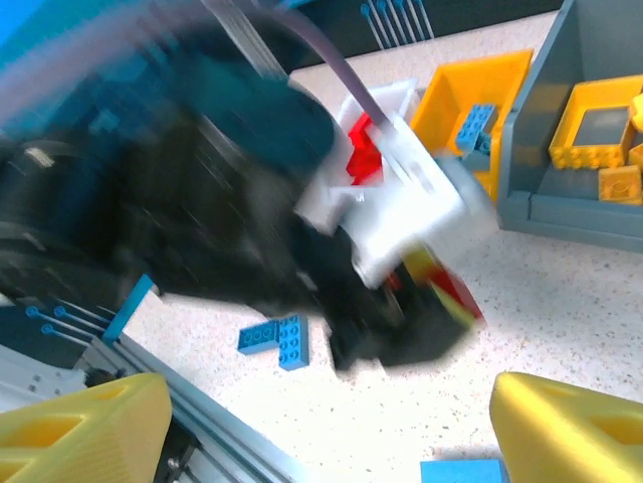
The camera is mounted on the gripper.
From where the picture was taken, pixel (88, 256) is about 155 mm away.
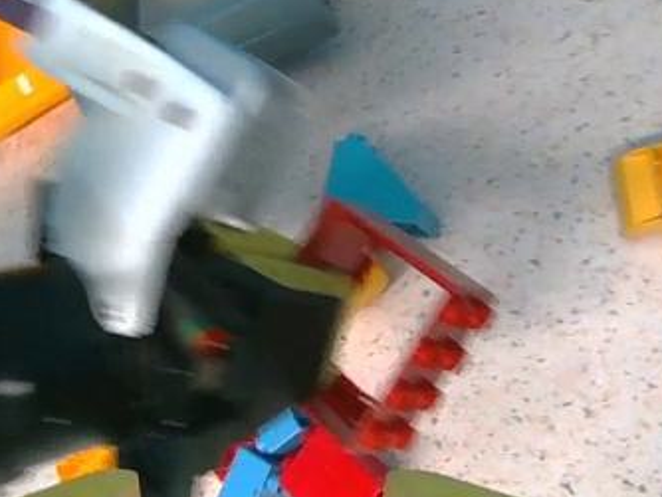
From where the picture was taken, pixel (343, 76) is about 415 mm away.
